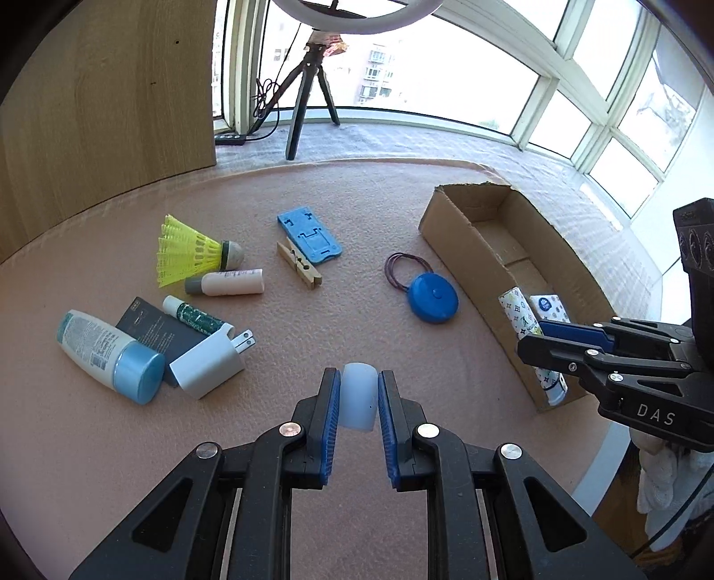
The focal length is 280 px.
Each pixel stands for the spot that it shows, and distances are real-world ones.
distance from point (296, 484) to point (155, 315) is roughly 211 mm
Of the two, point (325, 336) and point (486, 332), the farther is point (486, 332).
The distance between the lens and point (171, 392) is 165 mm.
